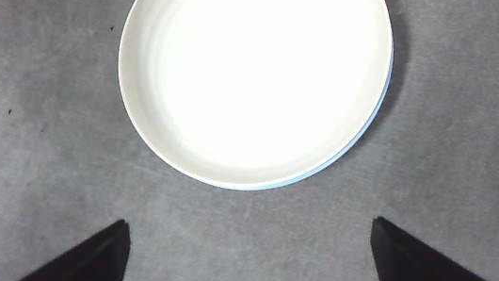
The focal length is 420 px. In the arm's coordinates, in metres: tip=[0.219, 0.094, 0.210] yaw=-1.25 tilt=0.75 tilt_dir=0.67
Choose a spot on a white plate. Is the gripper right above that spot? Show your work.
White plate: at (256, 57)
Where the gripper would land: (333, 257)
Error right in the picture ≈ -0.049 m
Error up in the picture ≈ 0.152 m
Picture right, in the arm's axes = (cos(yaw), sin(yaw)) = (cos(-1.25), sin(-1.25)) = (0.315, -0.949)
Picture up, in the arm's axes = (-sin(yaw), cos(yaw)) = (0.949, 0.315)
Move = error right · picture right + error up · picture up = -0.049 · (0.315, -0.949) + 0.152 · (0.949, 0.315) = (0.129, 0.094) m
Target = tip + move = (0.219, 0.094) + (0.129, 0.094) = (0.348, 0.188) m
Distance to move = √(0.129² + 0.094²) = 0.160 m
Lined up (within 0.02 m)? 0.160 ≥ 0.02, so no
